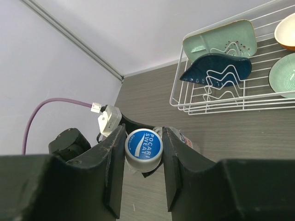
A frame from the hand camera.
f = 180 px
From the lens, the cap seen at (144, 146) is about 0.132 m away.
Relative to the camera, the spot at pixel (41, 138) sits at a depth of 0.720 m.
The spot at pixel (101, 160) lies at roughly 0.076 m from the camera.
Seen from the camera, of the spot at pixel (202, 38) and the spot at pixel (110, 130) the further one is the spot at pixel (202, 38).
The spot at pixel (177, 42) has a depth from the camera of 0.743 m.
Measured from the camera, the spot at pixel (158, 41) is 0.770 m away.
